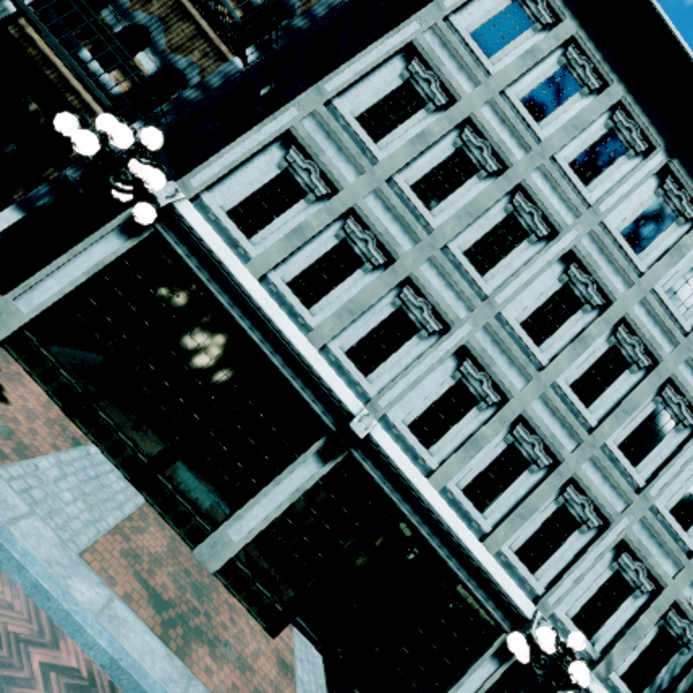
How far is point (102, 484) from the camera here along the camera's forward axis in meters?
7.87

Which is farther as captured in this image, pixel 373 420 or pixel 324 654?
pixel 324 654

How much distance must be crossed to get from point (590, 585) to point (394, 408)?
530 centimetres

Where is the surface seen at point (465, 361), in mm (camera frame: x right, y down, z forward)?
(2279, 298, 9638)

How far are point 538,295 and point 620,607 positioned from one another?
645 cm

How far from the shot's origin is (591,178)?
34.4ft

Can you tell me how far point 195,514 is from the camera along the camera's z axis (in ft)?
29.2

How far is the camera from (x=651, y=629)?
381 inches

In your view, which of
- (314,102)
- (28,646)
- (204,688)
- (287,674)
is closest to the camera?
(28,646)

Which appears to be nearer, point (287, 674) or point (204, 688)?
point (204, 688)

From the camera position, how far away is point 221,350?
9.24 metres

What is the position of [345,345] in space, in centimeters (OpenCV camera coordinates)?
(2, 0, 950)

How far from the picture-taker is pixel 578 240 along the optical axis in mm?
10094

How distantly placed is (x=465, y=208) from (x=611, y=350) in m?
4.16

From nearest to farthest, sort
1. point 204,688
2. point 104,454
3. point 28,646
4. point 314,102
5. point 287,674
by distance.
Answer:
point 28,646 → point 204,688 → point 287,674 → point 104,454 → point 314,102

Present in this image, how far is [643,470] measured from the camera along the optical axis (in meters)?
10.0

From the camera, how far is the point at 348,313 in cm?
939

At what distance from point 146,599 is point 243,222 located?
6.16 m

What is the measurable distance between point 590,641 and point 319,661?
17.4ft

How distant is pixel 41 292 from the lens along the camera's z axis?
890cm

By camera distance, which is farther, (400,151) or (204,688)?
(400,151)

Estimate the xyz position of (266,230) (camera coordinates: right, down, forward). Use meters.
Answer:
(-1.39, -2.05, 9.53)

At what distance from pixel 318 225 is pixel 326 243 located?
0.35 metres
